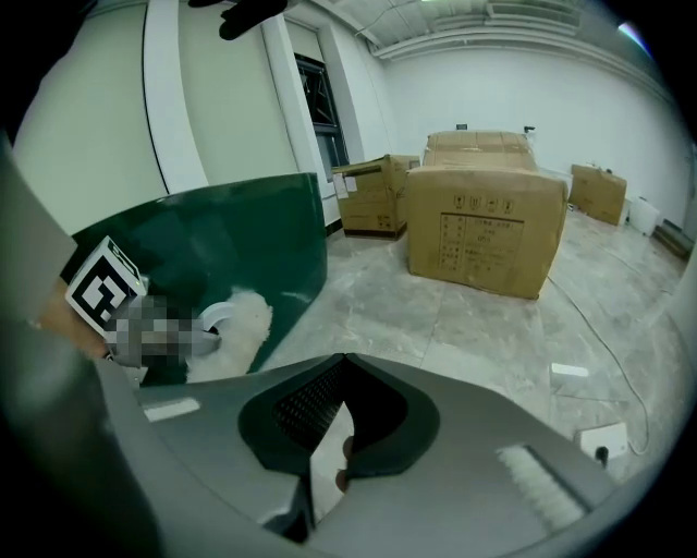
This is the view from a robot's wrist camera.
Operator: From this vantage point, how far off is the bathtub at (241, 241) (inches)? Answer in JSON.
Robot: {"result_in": 13.7}
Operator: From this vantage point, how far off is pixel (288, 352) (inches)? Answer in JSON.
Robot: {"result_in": 20.5}
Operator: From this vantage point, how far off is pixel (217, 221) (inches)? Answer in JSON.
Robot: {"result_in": 11.2}
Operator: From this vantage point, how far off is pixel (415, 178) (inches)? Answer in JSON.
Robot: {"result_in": 19.0}
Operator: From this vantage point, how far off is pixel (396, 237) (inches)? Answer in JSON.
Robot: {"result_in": 40.8}
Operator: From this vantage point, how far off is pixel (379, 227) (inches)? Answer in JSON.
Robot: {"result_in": 41.9}
